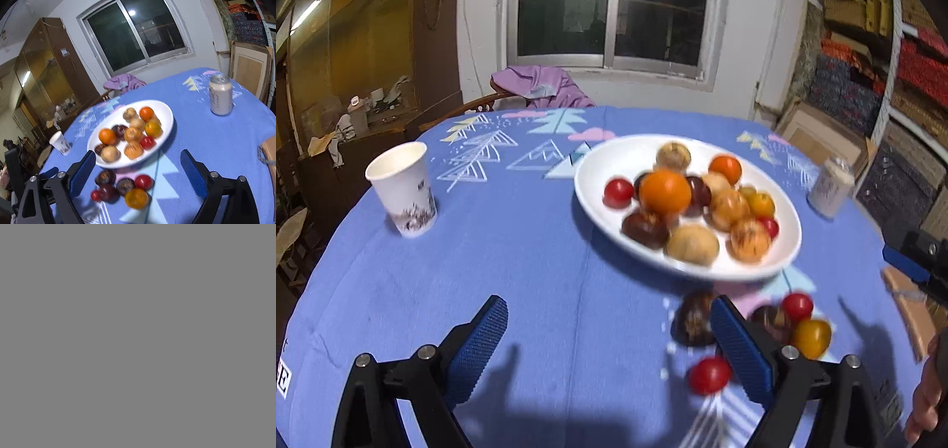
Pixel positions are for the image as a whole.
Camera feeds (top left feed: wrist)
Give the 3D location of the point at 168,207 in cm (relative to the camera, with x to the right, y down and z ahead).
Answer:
(4.9, 14.9, 12.6)

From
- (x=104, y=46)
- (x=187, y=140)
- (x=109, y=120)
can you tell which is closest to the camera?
(x=187, y=140)

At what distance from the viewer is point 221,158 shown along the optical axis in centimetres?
15.4

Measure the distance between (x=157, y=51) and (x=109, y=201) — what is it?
1498 mm

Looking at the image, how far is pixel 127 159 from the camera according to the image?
0.239 m

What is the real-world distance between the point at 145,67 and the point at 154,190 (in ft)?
4.464

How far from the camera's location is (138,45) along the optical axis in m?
1.280

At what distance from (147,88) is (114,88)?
728 mm

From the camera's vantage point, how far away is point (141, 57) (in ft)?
4.510

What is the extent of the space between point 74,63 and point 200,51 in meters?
1.537

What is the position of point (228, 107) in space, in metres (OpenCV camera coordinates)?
(0.217, -0.016, 0.212)

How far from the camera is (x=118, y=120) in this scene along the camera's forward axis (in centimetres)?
40.0

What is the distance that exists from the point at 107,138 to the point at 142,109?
0.406 ft

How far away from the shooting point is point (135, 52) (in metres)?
1.346

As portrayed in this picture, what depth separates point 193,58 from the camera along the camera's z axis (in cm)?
113.1

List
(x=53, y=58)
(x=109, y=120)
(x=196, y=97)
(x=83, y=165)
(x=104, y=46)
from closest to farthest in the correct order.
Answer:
(x=83, y=165) → (x=196, y=97) → (x=109, y=120) → (x=53, y=58) → (x=104, y=46)

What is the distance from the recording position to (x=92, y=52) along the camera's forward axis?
126.0cm

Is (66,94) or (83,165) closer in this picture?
(83,165)

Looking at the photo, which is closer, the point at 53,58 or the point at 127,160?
the point at 127,160

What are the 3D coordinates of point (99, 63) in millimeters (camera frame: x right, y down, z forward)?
(-506, -656, 1365)

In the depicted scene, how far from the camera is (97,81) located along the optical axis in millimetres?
1477

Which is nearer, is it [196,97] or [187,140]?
[187,140]

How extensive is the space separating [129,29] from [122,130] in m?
1.415
